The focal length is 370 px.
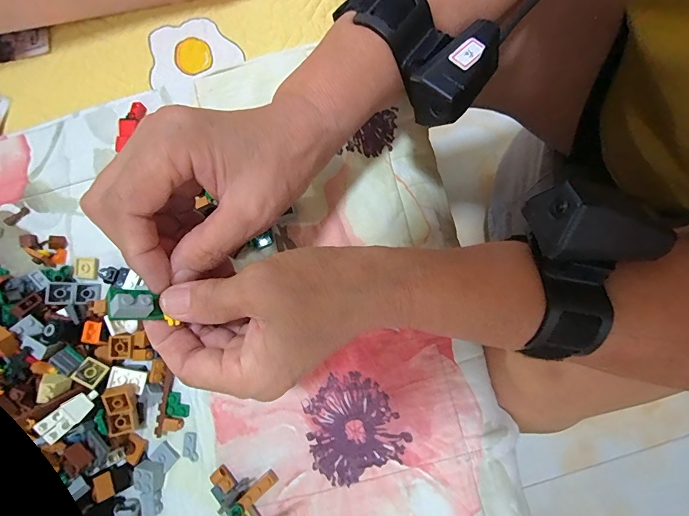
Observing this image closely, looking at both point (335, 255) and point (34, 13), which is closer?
point (335, 255)

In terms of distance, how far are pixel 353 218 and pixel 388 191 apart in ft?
0.118

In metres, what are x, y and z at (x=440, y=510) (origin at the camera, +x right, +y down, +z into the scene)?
(0.063, 0.166, 0.242)

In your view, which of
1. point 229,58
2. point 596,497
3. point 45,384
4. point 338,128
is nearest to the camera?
point 338,128

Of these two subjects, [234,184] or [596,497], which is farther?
[596,497]

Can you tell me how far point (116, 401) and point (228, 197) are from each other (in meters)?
0.171

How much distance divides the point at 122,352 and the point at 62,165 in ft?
0.534

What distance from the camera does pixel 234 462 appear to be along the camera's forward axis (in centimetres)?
25.9

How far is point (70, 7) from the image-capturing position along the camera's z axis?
301mm

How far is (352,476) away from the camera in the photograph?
0.253m

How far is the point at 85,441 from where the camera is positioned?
246 mm

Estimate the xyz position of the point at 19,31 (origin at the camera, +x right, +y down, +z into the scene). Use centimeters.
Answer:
(-27.2, -18.9, 30.9)

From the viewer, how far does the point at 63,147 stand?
0.299 meters

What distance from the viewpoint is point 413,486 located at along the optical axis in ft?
0.813

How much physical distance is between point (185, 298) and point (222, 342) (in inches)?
1.25

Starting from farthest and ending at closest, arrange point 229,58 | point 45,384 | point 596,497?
1. point 596,497
2. point 229,58
3. point 45,384

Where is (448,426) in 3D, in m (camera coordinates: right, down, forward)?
(0.072, 0.117, 0.255)

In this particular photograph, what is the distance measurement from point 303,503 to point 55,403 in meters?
0.177

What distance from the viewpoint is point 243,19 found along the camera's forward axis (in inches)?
12.57

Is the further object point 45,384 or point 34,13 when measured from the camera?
point 34,13

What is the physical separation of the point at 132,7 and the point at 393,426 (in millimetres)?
399

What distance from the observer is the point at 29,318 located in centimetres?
25.7

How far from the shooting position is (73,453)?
239 mm
